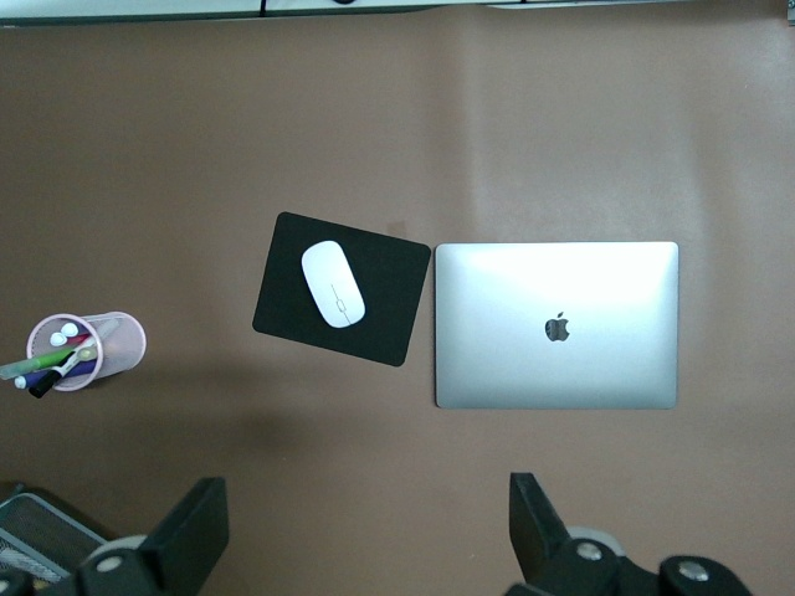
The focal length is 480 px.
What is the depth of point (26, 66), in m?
0.642
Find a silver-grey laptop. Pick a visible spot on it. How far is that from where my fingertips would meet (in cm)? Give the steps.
Where the fingertips would meet: at (371, 485), depth ≈ 16.4 cm
Silver-grey laptop: at (562, 323), depth ≈ 60.6 cm
Forward = object depth - fingertip depth = 60.6 - 16.4 = 44.2 cm
Right of the fingertips ≈ 21.3 cm
Down from the fingertips ≈ -3.7 cm
Total distance = √(forward² + right² + down²) = √(44.2² + 21.3² + (-3.7)²) = 49.2 cm
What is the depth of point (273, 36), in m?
0.621
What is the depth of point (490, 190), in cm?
61.3
